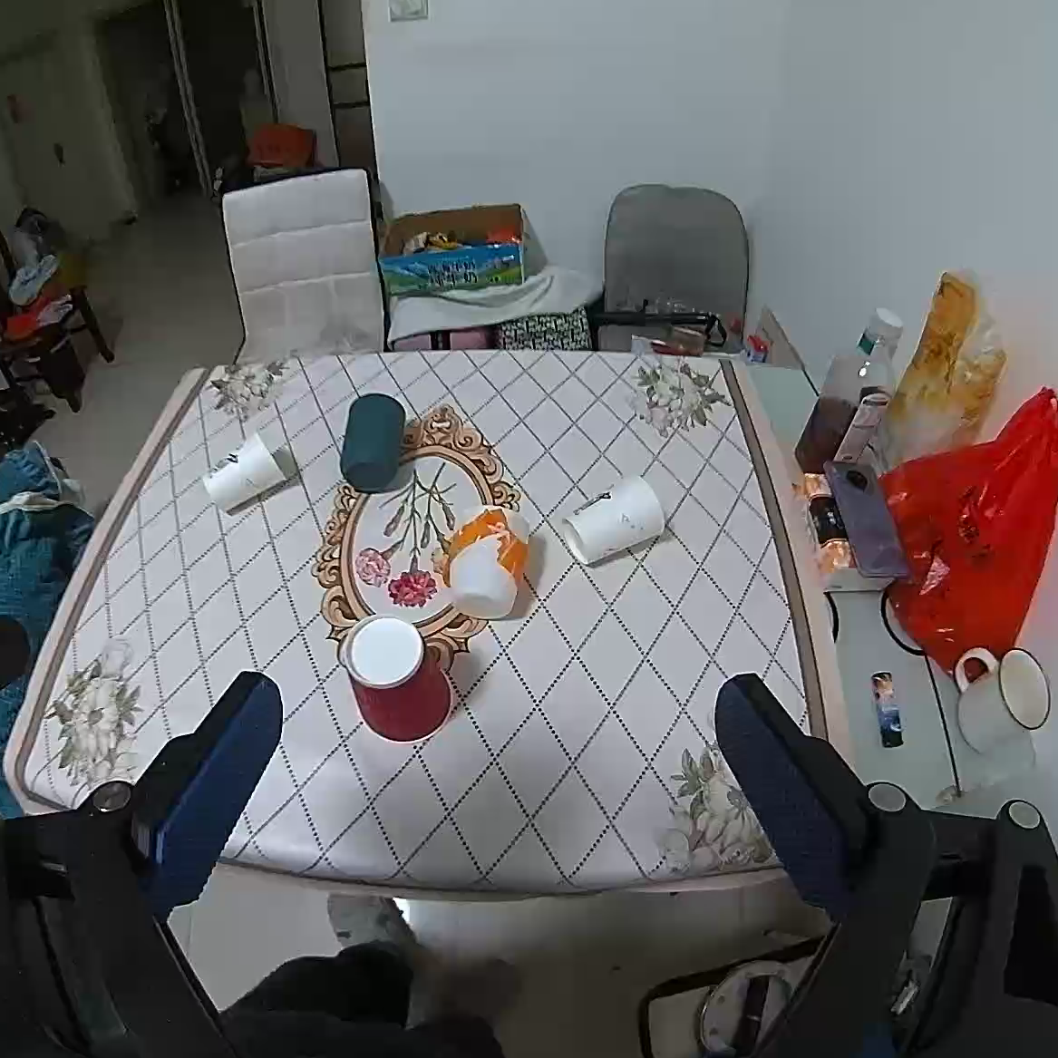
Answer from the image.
gripper aperture needed for the dark blue cup near (373, 441)? Measure in inches.
=> 2.8 inches
Which is farther out, the red plastic bag or the phone?
=> the phone
What depth would a depth sensor at the camera report for the patterned table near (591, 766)? Measure in inches.
=> 17.5 inches
In this picture, how far from the camera is the orange-and-white cup near (488, 562)? Measure in inches.
=> 19.7 inches
how far between the red cup near (400, 677) and the red plastic bag near (971, 540)
Measure in inches.
=> 22.7 inches
Depth-wise, the dark blue cup near (373, 441) or the red cup near (400, 677): which comes first?
=> the red cup
